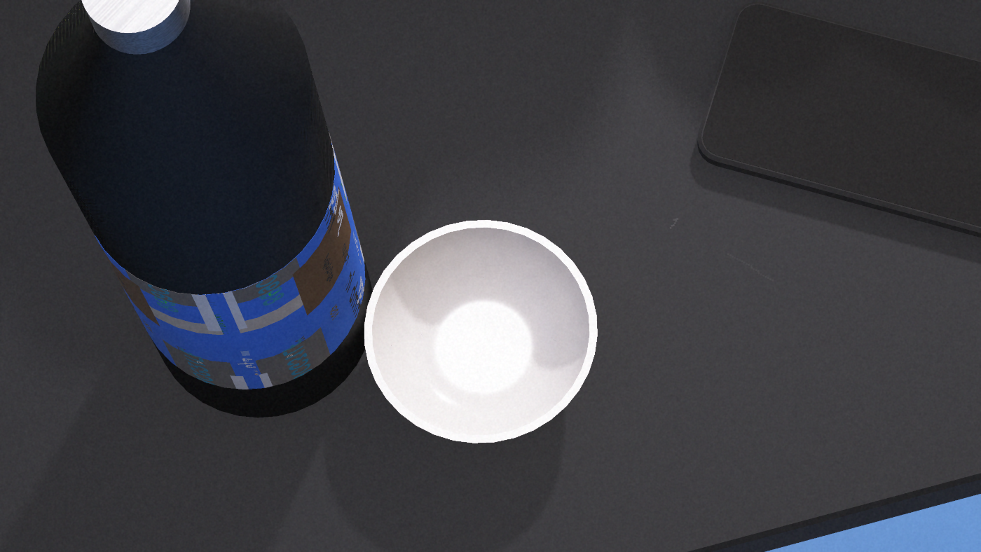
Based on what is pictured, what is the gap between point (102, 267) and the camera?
3.702ft

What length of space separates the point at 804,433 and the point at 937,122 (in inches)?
5.40

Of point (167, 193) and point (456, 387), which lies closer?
point (167, 193)

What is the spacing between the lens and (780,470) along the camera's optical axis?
3.572 ft

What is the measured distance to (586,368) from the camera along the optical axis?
3.537 feet

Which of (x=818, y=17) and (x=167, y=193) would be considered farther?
(x=818, y=17)

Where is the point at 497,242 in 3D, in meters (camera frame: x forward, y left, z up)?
(1.104, -0.003, 0.013)

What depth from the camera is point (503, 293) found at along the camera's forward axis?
43.79 inches

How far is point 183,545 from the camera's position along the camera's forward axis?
1.091m

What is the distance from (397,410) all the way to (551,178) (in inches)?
4.78

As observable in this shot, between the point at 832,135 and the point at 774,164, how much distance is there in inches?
1.03

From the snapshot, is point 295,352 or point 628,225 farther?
point 628,225

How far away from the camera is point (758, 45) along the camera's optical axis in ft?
3.727

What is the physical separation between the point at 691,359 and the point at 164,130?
0.311m

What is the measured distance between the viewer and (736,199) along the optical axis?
44.27 inches

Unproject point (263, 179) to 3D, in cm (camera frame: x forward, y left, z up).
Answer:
(88.7, 7.1, 3.0)

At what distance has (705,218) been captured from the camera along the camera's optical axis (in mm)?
1123
